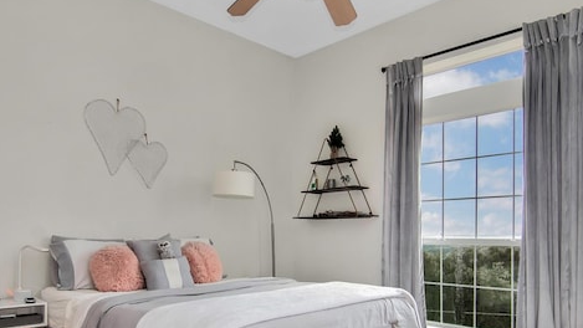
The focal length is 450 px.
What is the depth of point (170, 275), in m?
3.057
